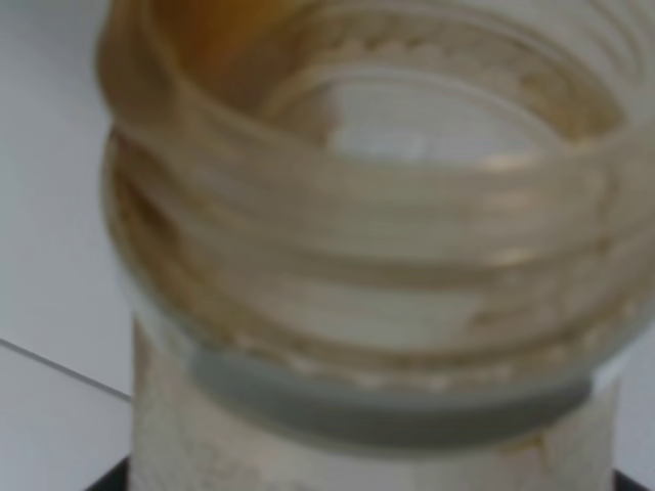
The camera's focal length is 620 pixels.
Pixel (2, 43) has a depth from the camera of 234 mm.
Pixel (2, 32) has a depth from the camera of 233 mm.
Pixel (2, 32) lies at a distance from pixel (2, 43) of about 4 mm.
